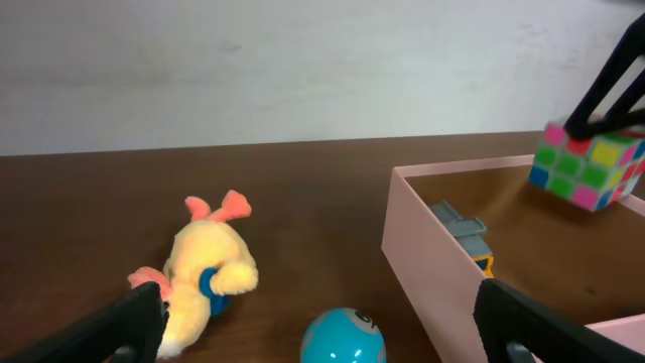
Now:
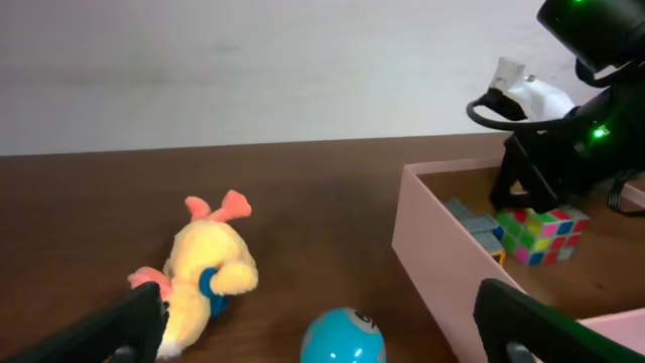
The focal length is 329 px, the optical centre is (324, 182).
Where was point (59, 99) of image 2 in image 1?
[59, 98]
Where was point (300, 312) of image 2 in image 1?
[300, 311]
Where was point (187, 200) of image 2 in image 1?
[187, 200]
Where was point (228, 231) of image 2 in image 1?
[228, 231]
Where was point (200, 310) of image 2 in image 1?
[200, 309]
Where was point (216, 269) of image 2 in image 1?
[216, 269]
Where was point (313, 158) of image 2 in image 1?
[313, 158]
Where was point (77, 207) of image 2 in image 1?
[76, 206]
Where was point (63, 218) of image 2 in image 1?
[63, 217]
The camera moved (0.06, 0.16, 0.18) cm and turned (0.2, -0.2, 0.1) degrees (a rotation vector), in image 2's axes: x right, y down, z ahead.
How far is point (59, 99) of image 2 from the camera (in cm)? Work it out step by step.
Match in image 1: (59, 98)
Lens distortion: small
With the camera's turn undone = (59, 98) rotated by (-0.2, 0.2, -0.1) degrees = (61, 100)
Parallax in x = 61 - 59 = 2 px, too small to triangulate
Depth ≈ 53.3 cm
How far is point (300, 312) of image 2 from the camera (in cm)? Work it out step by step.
Match in image 1: (300, 311)
Lens distortion: small
With the camera's turn undone = (300, 311) rotated by (-0.2, 0.2, -0.1) degrees = (301, 312)
Parallax in x = 301 - 300 = 1 px, too small to triangulate
Depth ≈ 29.3 cm
